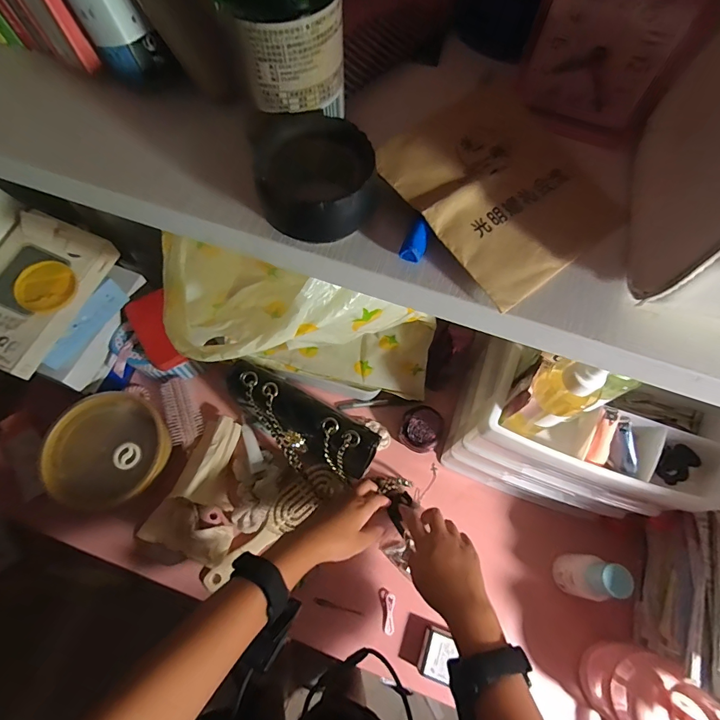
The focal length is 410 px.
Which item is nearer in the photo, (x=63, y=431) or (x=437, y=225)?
(x=437, y=225)

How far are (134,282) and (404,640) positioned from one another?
2.023 feet

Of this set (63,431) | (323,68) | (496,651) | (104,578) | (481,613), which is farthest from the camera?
(104,578)

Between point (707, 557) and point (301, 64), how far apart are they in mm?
559

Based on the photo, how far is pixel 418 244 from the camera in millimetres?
159

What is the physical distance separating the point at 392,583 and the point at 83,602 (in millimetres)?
1062

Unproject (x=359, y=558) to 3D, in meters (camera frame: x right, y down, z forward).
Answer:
(0.000, 0.274, 0.560)

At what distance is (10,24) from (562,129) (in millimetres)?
266

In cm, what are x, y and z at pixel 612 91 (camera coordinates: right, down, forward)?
(11.0, -11.7, 17.7)

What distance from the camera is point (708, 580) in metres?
0.409

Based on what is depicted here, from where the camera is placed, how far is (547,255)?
0.163 m

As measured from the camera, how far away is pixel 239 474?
22.74 inches

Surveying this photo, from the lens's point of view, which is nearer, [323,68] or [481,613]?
[323,68]

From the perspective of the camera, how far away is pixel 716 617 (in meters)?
0.384

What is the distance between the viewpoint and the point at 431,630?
1.669 ft

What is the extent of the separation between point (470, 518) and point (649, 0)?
0.571 m

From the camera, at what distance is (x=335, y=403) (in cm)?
64.7

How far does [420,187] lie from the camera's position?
0.539ft

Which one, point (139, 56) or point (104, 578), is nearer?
point (139, 56)

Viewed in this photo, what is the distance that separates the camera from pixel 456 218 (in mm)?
161

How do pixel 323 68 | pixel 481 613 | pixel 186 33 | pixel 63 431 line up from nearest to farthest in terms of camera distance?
pixel 323 68
pixel 186 33
pixel 481 613
pixel 63 431

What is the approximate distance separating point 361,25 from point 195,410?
0.529m

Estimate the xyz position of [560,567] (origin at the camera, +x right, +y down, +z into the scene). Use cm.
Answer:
(25.9, 26.8, 52.5)
